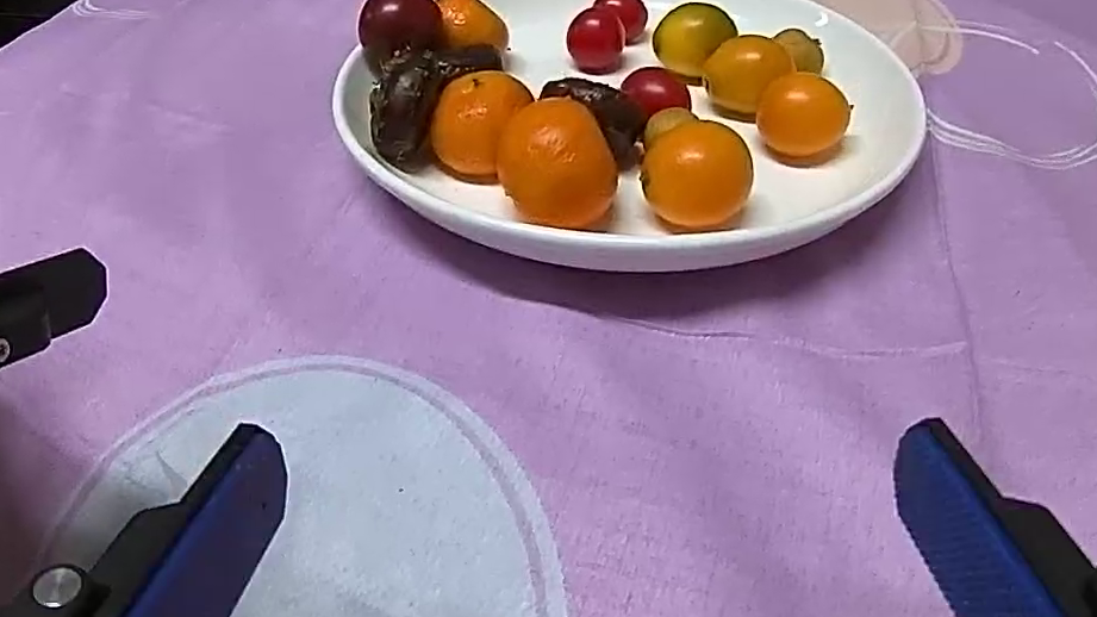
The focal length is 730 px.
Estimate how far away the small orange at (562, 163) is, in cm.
24.1
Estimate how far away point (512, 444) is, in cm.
20.0
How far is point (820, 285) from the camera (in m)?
0.249
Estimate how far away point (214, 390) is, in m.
0.210
